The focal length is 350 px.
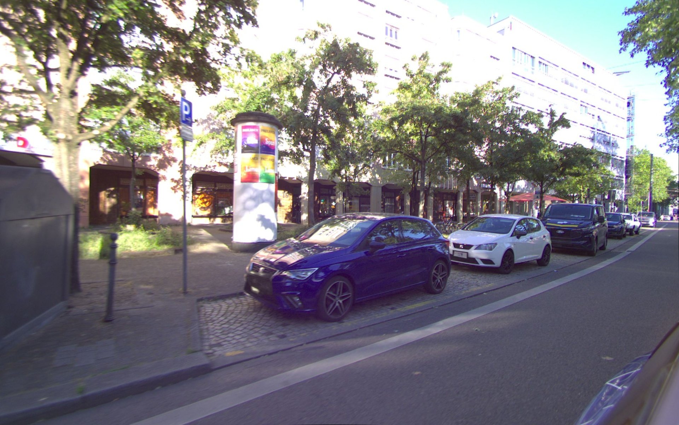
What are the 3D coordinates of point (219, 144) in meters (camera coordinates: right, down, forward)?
(-5.81, -3.10, 17.61)

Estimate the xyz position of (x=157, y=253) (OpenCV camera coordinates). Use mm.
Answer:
(-4975, 1202, 9853)

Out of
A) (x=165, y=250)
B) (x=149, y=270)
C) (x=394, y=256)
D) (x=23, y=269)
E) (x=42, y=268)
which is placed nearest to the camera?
(x=23, y=269)

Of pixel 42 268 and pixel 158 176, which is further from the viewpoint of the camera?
pixel 158 176

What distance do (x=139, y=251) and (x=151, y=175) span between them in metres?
15.3

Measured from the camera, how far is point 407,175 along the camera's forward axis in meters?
26.6

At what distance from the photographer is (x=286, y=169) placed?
25547 mm

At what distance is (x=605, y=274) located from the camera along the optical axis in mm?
8612

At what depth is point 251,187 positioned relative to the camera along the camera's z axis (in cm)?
1077

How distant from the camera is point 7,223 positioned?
3.33m

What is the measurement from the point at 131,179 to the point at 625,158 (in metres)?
74.1

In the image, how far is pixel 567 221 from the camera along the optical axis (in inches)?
511

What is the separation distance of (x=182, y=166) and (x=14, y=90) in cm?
1622

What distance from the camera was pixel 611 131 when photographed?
57015mm

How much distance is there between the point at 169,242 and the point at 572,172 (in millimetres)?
26591

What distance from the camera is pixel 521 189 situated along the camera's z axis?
42.3 meters

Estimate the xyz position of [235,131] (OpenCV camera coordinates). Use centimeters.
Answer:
(-313, -231, 1102)

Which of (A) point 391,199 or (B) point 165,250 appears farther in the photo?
(A) point 391,199

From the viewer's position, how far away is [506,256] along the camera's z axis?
8733 mm

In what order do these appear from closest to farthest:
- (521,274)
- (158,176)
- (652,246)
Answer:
(521,274) → (652,246) → (158,176)

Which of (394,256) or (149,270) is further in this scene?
(149,270)

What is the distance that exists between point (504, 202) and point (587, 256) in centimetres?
3023

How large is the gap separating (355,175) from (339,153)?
9.39m
